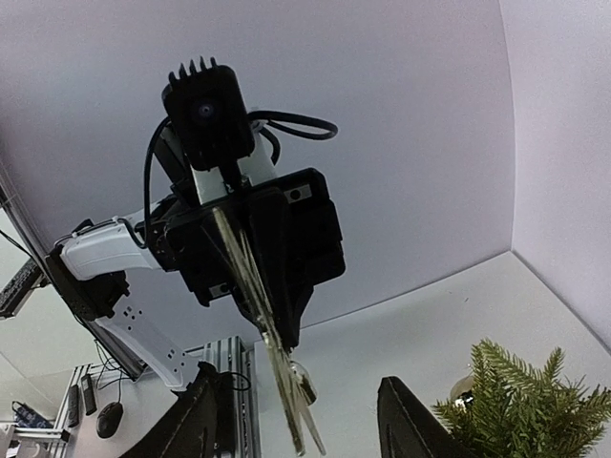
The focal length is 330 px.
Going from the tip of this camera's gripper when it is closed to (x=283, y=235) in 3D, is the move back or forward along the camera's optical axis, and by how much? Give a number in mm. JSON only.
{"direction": "forward", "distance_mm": 60}

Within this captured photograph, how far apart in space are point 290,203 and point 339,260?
1.84 inches

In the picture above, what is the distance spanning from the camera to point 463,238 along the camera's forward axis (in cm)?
70.7

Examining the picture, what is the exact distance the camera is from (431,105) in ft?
1.800

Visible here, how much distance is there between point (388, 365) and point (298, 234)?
0.518 meters

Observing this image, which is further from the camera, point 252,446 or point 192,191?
point 252,446

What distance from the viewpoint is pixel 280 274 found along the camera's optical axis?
13.7cm

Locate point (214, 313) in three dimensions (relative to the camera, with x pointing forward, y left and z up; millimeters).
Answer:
(725, 195, -193)

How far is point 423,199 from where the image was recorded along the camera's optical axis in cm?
64.2

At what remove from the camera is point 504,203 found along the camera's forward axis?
0.681 metres

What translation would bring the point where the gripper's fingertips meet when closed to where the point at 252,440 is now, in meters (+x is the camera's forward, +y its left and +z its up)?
(0.448, 0.089, -0.355)

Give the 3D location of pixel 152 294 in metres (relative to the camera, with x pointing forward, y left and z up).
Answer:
(0.676, 0.328, -0.145)

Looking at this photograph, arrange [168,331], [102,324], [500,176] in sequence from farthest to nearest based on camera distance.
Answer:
[168,331], [500,176], [102,324]

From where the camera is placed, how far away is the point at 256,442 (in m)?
0.537

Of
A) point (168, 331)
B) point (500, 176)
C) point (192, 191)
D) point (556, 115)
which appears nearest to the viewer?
point (192, 191)

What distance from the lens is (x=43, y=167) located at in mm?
494

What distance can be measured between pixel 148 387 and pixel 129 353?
4.14 inches

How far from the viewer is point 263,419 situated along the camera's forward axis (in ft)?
1.905

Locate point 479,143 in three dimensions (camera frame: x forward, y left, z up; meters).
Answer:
(0.598, -0.377, 0.179)

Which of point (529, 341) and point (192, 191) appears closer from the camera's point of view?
point (192, 191)

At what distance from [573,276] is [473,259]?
0.265m

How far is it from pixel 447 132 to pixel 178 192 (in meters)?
0.529

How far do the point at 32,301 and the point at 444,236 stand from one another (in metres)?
1.483

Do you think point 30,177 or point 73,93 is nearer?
point 73,93

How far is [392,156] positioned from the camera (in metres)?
0.588

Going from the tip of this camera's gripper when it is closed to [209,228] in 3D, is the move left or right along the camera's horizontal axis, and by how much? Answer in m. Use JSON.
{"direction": "left", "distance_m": 0.045}

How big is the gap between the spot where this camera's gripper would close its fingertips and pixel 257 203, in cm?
10.0
